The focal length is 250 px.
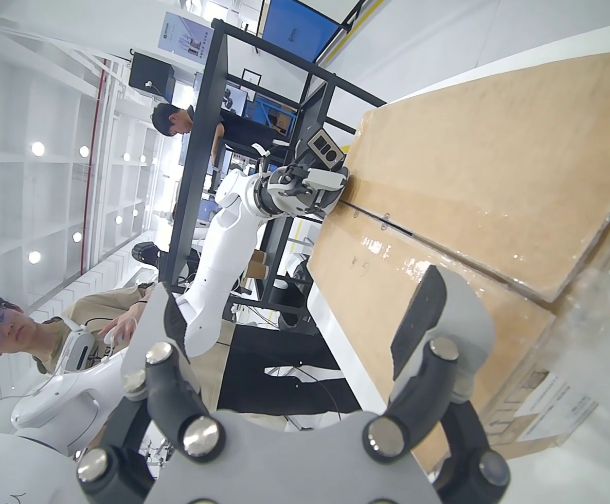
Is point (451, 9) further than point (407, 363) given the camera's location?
Yes

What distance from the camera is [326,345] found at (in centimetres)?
107.3

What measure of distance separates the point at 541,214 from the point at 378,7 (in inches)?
122.47

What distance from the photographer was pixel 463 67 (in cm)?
118.6

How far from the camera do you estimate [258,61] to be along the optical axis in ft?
10.75

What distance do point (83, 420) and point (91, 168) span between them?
5368 mm

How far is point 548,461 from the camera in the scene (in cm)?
19.4

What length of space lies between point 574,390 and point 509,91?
190mm

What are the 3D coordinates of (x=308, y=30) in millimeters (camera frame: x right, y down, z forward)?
(29, -2551, 2821)

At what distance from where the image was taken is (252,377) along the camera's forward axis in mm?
918

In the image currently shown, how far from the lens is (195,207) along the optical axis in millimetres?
907

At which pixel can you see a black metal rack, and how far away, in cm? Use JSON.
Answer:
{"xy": [197, 138], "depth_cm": 72.0}

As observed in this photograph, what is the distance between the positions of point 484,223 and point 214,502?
6.63 inches

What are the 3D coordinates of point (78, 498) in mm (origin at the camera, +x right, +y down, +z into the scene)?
(-283, 306, 271)

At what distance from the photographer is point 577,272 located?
98mm

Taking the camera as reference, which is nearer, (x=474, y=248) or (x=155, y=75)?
(x=474, y=248)

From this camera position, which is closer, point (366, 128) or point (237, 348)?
point (366, 128)

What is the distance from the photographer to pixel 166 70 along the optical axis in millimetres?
3142
